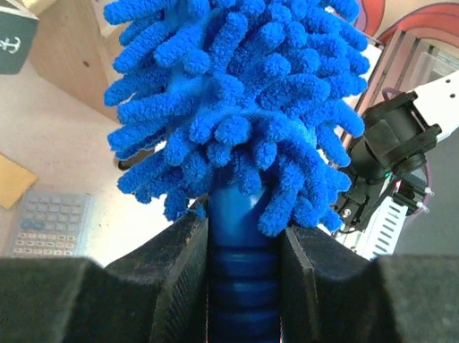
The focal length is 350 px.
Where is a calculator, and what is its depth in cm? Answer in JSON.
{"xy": [52, 220], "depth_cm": 41.4}
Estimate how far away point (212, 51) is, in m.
0.105
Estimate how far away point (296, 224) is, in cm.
10.7
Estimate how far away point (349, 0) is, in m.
0.123
